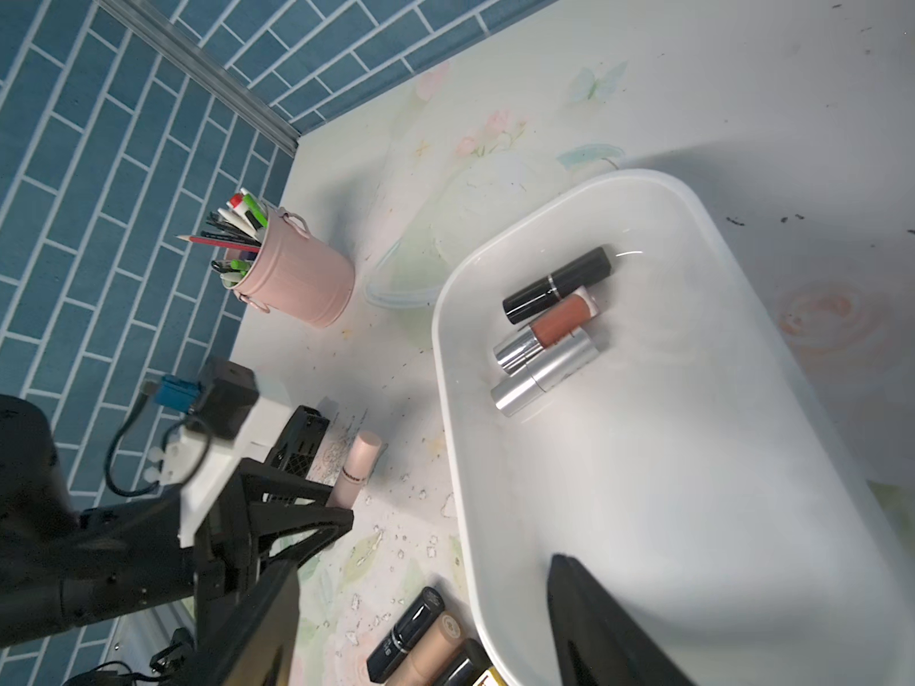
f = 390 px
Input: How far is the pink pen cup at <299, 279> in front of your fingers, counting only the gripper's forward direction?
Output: 34.9 centimetres
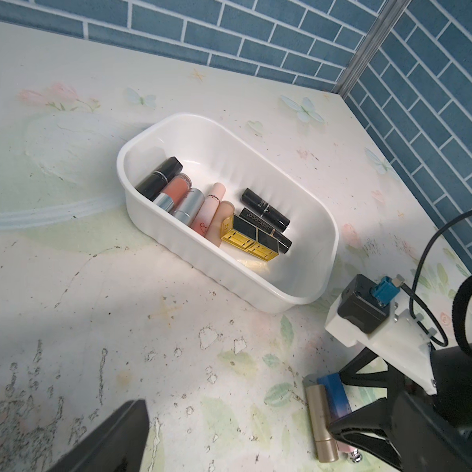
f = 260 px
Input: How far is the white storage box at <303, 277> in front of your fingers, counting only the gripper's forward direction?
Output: 23.5 centimetres
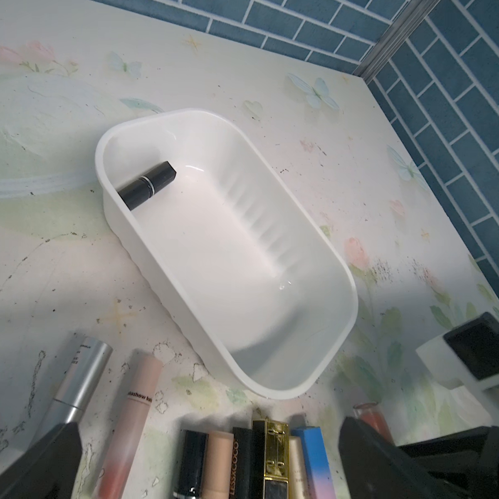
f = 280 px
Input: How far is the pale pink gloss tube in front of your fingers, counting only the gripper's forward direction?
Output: 6.5 centimetres
